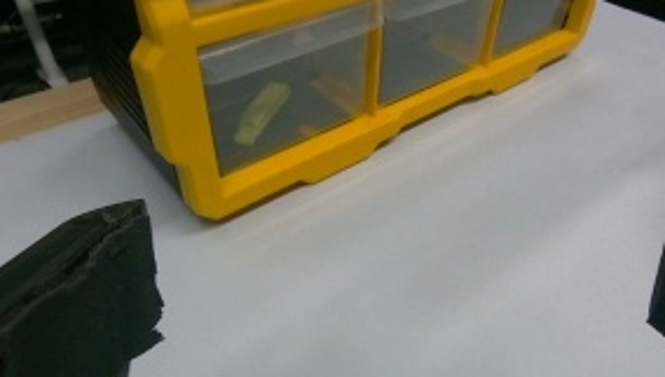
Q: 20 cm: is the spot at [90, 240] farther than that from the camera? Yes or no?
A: No
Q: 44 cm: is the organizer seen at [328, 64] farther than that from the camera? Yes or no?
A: No
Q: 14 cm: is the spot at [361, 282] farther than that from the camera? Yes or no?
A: Yes
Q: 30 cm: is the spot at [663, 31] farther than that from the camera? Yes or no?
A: Yes
